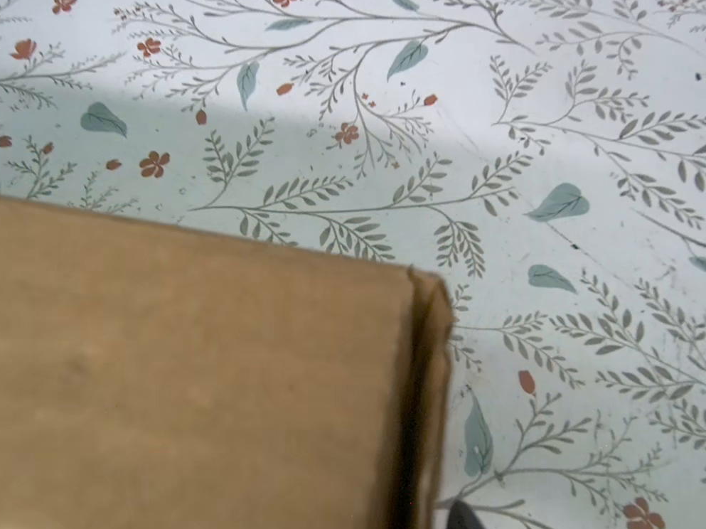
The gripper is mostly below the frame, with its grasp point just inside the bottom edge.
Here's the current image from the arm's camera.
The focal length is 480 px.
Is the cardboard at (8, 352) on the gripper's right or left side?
left

